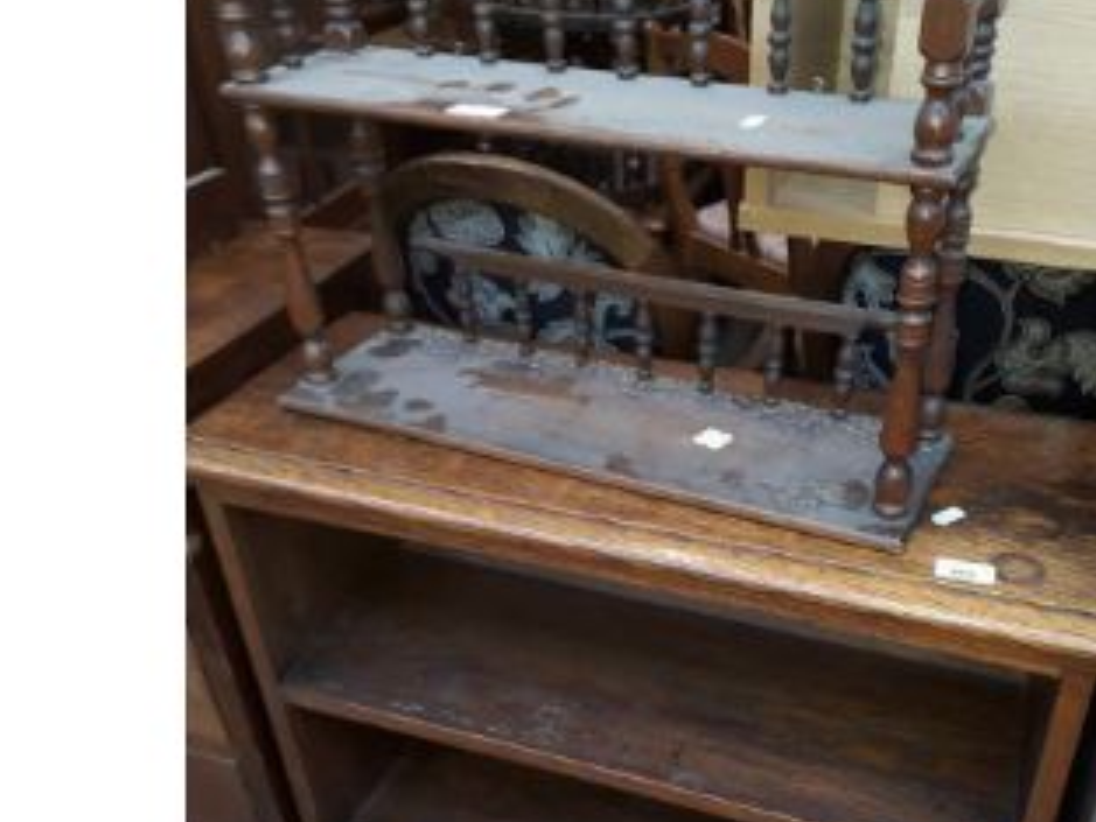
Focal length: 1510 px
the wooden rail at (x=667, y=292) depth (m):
1.58
